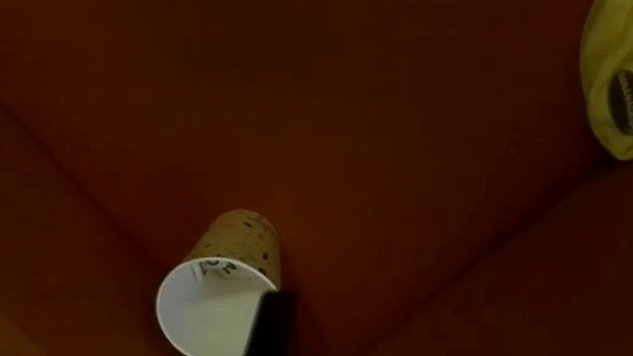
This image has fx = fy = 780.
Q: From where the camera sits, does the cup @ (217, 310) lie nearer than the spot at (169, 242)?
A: yes
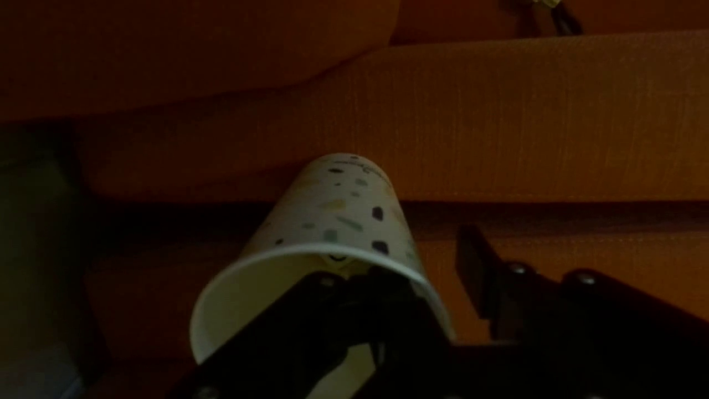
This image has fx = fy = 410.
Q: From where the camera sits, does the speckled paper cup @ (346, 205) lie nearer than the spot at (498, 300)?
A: no
